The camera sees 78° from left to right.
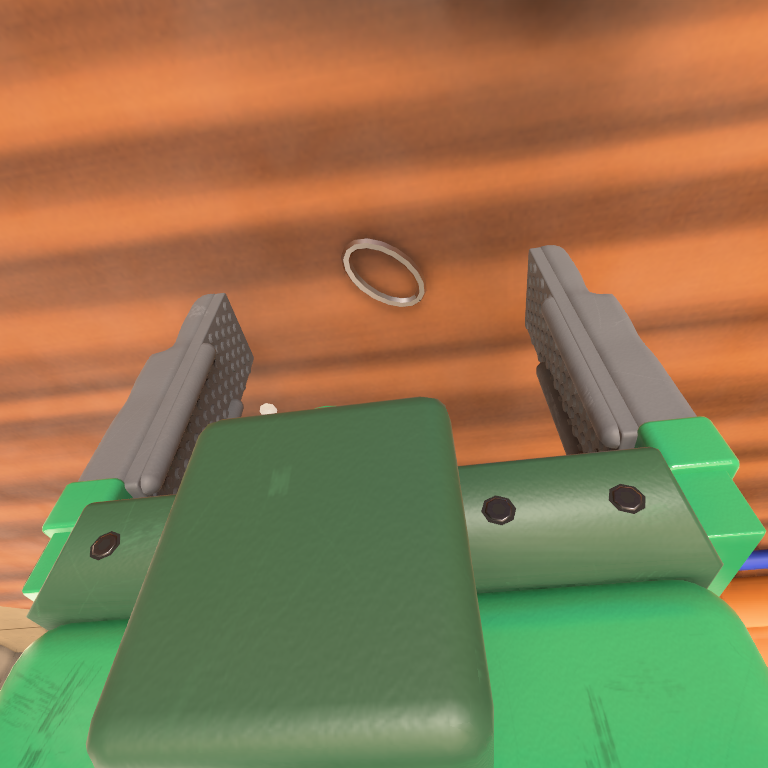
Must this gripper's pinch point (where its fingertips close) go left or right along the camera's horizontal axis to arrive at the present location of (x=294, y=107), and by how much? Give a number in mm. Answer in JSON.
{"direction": "left", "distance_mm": 24}

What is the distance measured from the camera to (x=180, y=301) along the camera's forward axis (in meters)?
0.18

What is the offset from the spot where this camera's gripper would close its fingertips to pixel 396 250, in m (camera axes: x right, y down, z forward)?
(0.006, -0.021, 0.009)

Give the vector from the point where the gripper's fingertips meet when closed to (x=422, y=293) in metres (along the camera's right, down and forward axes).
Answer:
(0.016, -0.008, 0.020)

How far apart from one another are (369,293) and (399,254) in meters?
0.02

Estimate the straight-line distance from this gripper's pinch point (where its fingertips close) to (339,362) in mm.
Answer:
52

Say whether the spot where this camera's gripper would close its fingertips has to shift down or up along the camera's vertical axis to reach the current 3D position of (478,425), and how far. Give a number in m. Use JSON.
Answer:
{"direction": "down", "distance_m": 0.045}

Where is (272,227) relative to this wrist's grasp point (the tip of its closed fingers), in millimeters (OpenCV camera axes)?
(-37, -28, 6)

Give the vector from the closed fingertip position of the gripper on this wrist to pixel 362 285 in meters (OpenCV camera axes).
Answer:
(-0.006, -0.011, 0.017)

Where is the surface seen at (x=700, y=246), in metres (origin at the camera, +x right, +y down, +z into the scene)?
(0.112, -0.049, 0.168)

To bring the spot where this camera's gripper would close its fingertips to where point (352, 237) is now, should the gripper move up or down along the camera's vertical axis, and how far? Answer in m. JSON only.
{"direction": "up", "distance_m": 0.026}

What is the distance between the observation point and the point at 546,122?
0.461 ft

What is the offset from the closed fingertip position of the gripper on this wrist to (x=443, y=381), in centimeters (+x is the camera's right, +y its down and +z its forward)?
(2.8, 2.4, 5.5)

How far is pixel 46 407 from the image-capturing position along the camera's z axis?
0.22m

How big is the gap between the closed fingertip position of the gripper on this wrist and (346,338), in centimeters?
4.1

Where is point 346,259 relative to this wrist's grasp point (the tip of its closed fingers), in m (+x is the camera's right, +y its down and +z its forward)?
(-0.012, -0.019, 0.010)

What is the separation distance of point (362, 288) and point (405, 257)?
2.0 cm

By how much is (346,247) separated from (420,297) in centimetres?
3.3

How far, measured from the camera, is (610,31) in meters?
0.13

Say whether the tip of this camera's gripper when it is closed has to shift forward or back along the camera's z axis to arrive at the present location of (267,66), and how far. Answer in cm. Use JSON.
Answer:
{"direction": "back", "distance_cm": 2.6}
